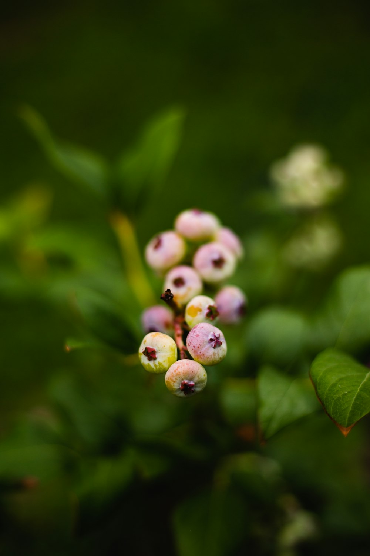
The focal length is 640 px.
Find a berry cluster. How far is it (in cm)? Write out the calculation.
Location: (190, 301)
Edges: (177, 394), (203, 212)
Size in the image = sqrt((203 - 177)**2 + (394 - 212)**2) = 184 px
Actual size ~ 4.5 cm
Distance = focal length * actual size / size in the image = 640 * 4.5 / 184 = 15.7 cm
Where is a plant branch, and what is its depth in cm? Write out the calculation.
Location: (133, 258)
Edges: (116, 211), (147, 306)
Size in the image = sqrt((147 - 116)**2 + (306 - 211)**2) = 100 px
Actual size ~ 3.4 cm
Distance = focal length * actual size / size in the image = 640 * 3.4 / 100 = 21.8 cm
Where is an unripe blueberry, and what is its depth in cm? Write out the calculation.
Location: (196, 224)
Edges: (175, 222), (218, 227)
Size in the image = sqrt((218 - 175)**2 + (227 - 222)**2) = 43 px
Actual size ~ 1.2 cm
Distance = focal length * actual size / size in the image = 640 * 1.2 / 43 = 17.9 cm
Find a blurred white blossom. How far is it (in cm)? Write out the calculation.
Location: (306, 177)
Edges: (270, 174), (343, 181)
Size in the image = sqrt((343 - 270)**2 + (181 - 174)**2) = 73 px
Actual size ~ 3.1 cm
Distance = focal length * actual size / size in the image = 640 * 3.1 / 73 = 27.2 cm
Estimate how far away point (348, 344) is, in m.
0.157
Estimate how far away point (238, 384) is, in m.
0.183
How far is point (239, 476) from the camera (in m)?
0.187
